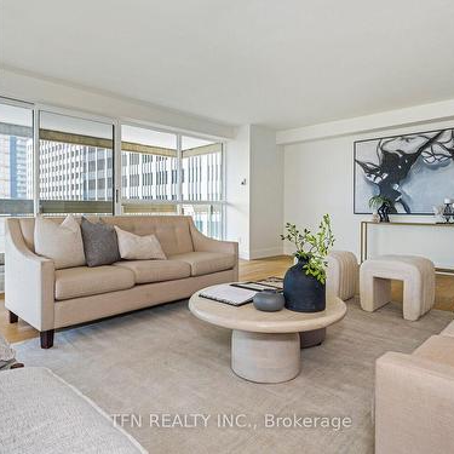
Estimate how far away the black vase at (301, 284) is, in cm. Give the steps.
Edges: (303, 257), (303, 312)
Actual size: about 30.0 cm
Size in the image = 312 - 257 = 55 px
Focal length: about 330 px
Depth = focal length * actual size / size in the image = 330 * 30.0 / 55 = 180.0 cm
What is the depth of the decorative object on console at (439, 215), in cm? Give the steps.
Edges: (437, 205), (439, 223)
Actual size: about 25.5 cm
Size in the image = sqrt((439 - 437)^2 + (223 - 205)^2) = 18 px
Depth = focal length * actual size / size in the image = 330 * 25.5 / 18 = 467.5 cm
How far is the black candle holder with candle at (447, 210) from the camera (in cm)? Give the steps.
Edges: (448, 198), (446, 223)
Actual size: about 36.0 cm
Size in the image = sqrt((448 - 446)^2 + (223 - 198)^2) = 25 px
Depth = focal length * actual size / size in the image = 330 * 36.0 / 25 = 475.2 cm
